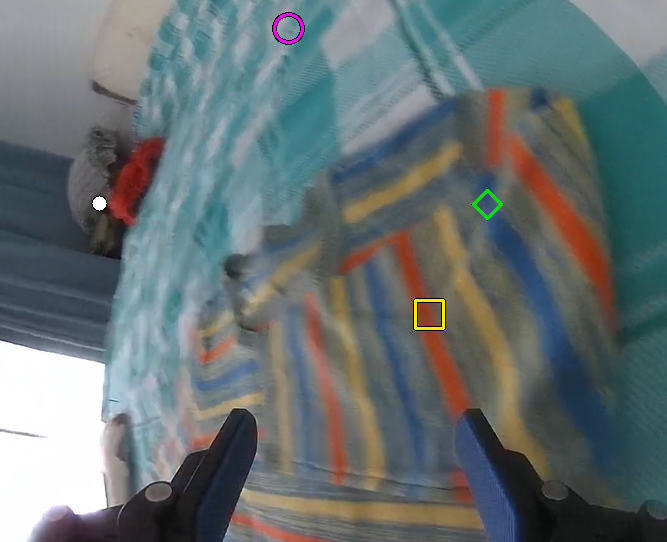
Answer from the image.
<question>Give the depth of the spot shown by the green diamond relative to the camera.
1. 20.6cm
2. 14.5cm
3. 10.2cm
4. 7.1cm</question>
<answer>2</answer>
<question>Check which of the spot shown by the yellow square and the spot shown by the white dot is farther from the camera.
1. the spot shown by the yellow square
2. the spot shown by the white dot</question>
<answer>2</answer>
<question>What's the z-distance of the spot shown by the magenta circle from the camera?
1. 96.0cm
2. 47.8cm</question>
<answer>2</answer>
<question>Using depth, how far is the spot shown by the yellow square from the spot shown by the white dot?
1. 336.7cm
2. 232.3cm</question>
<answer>2</answer>
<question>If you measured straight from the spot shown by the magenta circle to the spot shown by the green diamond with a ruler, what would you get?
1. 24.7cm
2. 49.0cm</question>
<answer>2</answer>
